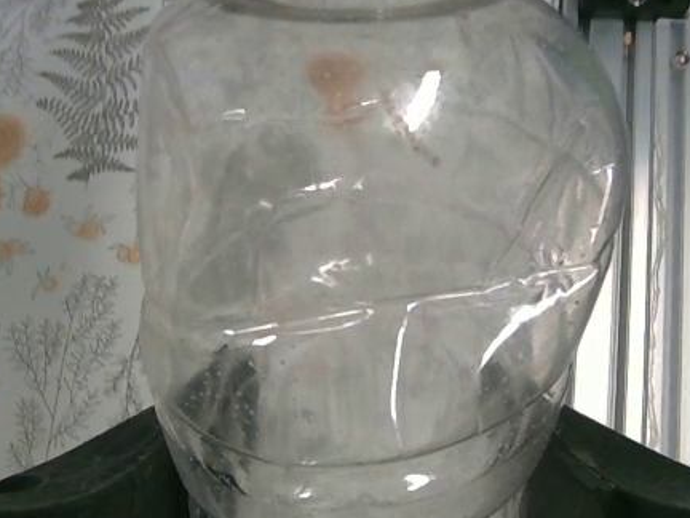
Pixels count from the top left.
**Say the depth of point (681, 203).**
0.381 meters

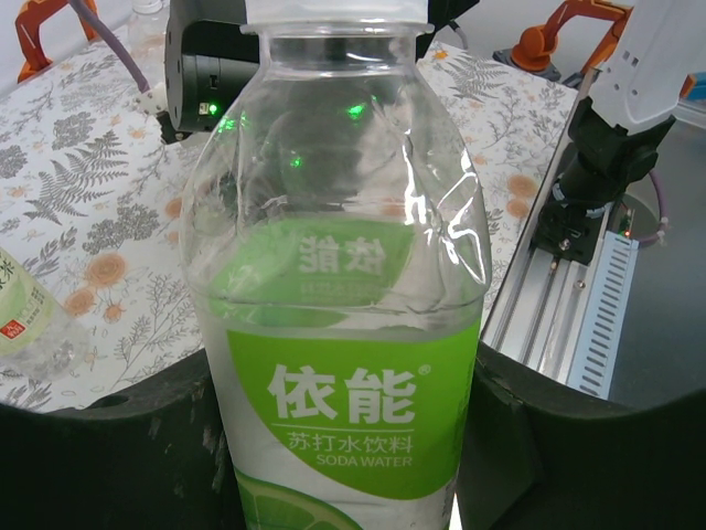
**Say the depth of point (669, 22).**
0.330 meters

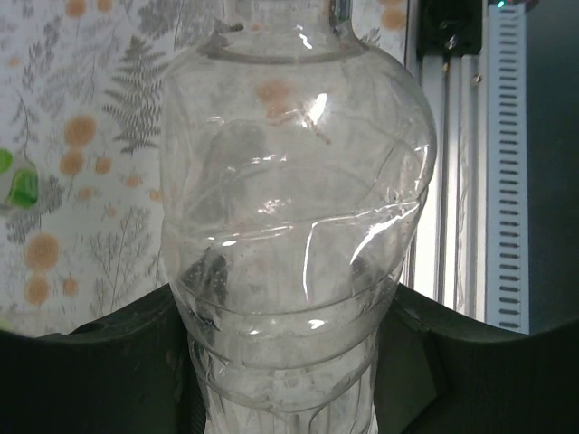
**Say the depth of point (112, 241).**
0.387 meters

